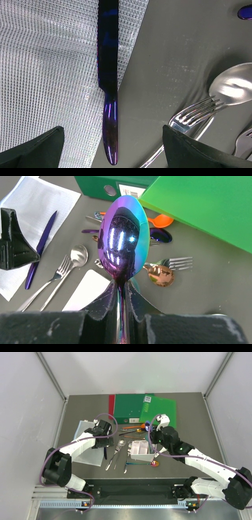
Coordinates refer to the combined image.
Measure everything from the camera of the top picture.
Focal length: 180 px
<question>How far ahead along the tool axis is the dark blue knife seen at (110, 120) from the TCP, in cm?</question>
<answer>3.0 centimetres</answer>
